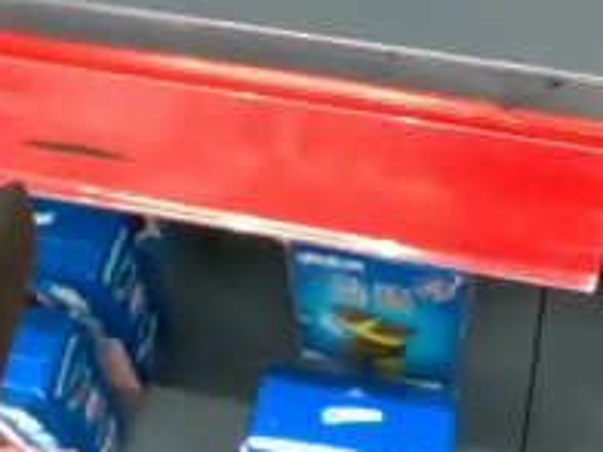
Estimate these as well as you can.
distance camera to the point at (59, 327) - 50.7 centimetres
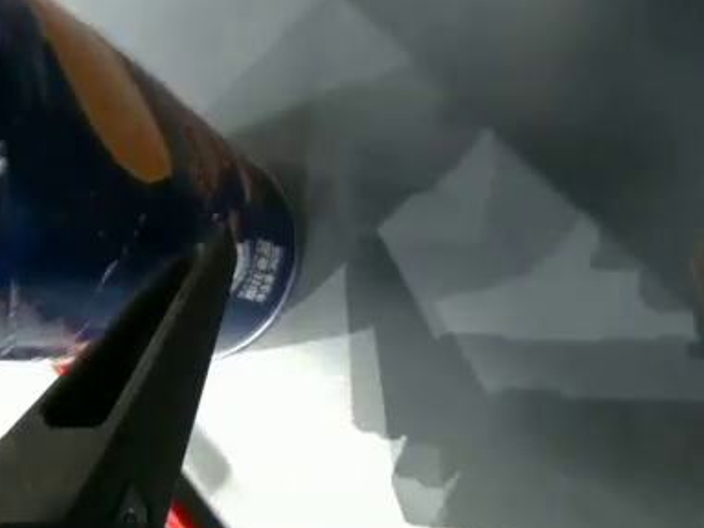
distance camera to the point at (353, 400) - 18.7 centimetres
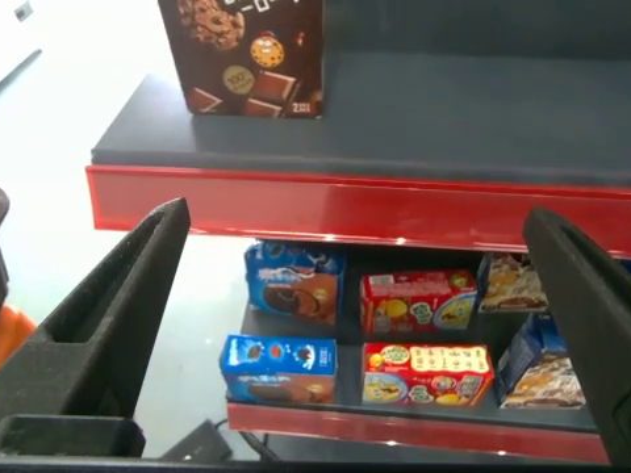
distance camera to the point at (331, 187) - 24.7 centimetres
